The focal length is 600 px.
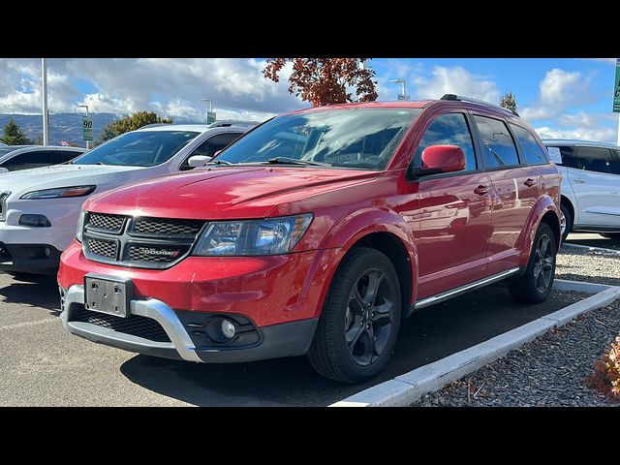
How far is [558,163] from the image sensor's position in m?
9.95

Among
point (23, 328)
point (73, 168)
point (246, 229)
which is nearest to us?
point (246, 229)

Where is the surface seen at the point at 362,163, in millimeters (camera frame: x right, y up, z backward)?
(367, 482, -4168)

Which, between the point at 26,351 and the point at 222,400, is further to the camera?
the point at 26,351

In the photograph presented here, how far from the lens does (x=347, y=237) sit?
3465 mm

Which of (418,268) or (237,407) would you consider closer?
(237,407)

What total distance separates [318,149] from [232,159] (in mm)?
724

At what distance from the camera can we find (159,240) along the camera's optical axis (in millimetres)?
3316

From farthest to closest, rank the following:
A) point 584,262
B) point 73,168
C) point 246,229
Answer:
point 584,262, point 73,168, point 246,229

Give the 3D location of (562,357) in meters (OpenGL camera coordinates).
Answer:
(1.78, -0.88, -4.22)

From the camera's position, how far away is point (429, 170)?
4.16 metres

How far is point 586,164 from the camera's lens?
411 inches

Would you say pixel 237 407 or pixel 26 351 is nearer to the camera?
pixel 237 407

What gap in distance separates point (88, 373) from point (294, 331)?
1.59m

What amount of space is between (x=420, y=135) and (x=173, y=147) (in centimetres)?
340

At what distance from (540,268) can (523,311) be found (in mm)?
550

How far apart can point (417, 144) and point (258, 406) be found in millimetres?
2114

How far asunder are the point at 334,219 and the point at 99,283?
139 centimetres

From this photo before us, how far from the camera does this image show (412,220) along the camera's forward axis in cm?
403

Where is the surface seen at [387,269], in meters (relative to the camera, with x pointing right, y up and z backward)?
(0.49, -0.24, -3.79)

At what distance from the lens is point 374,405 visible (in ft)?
10.0

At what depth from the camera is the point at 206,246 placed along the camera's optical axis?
3.22 metres

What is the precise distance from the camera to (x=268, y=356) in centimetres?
324
